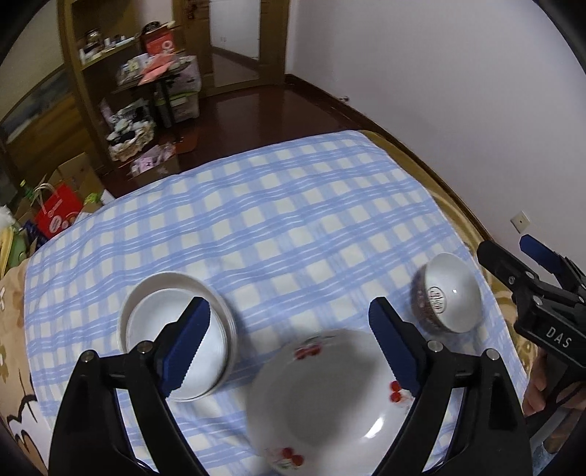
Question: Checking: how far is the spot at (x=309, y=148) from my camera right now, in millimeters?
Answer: 419

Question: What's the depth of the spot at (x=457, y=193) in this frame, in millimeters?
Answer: 921

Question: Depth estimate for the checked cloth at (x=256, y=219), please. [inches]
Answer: 12.9

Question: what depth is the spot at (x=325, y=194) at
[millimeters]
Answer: 355

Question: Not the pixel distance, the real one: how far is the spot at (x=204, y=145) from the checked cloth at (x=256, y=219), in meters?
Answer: 1.053

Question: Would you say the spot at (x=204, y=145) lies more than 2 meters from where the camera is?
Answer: No

